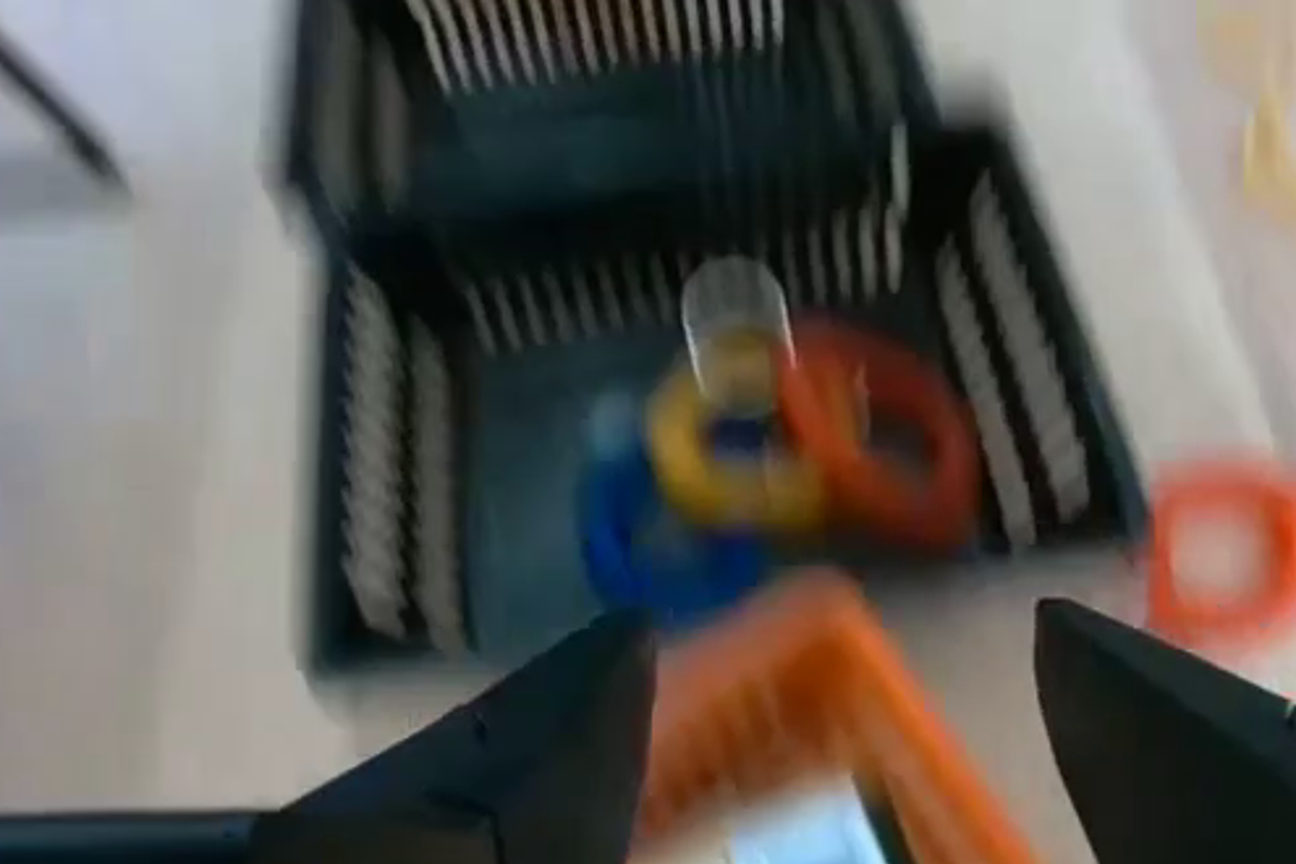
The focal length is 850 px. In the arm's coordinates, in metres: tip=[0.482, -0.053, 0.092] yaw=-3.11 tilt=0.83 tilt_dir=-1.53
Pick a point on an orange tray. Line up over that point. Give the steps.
Orange tray: at (789, 692)
Spot straight below the gripper: (825, 704)
Offset right in the image ≈ -0.007 m
Offset up in the image ≈ 0.002 m
Image right, in the arm's axes = (cos(yaw), sin(yaw)) = (cos(-3.11), sin(-3.11)) = (-1.000, -0.032)
Image up, in the arm's axes = (-sin(yaw), cos(yaw)) = (0.032, -1.000)
Move = offset right × image right + offset up × image up = -0.007 × (-1.000, -0.032) + 0.002 × (0.032, -1.000) = (0.007, -0.002) m
New position = tip + move = (0.482, -0.053) + (0.007, -0.002) = (0.489, -0.055) m
Length of the move = √(0.007² + (-0.002)²) = 0.007 m
Already lined up (within 0.02 m)? 0.007 < 0.02, so yes
